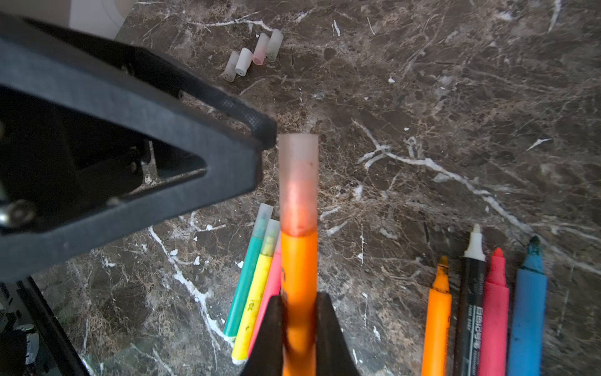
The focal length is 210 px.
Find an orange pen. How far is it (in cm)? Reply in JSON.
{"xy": [297, 146], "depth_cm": 7.3}
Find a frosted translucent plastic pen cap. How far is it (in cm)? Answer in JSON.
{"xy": [276, 38], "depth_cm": 28.3}
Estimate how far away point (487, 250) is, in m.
0.172
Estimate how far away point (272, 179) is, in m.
0.249
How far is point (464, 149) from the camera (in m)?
0.193
